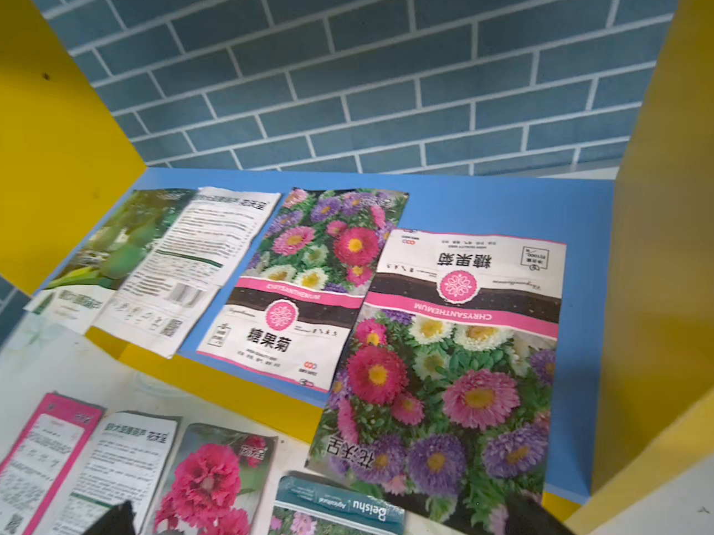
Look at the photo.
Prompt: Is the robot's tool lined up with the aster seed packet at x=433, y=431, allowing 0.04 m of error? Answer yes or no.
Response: No.

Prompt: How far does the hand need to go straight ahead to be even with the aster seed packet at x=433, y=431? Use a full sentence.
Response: Moving straight along its axis, the tool tip reaches the level of the aster seed packet at x=433, y=431 after 3.4 in.

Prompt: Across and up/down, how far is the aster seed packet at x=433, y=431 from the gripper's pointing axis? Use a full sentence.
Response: In the gripper frame, pointing the fingers straight at the aster seed packet at x=433, y=431 calls for a shift of 2.5 in right and 2.3 in down.

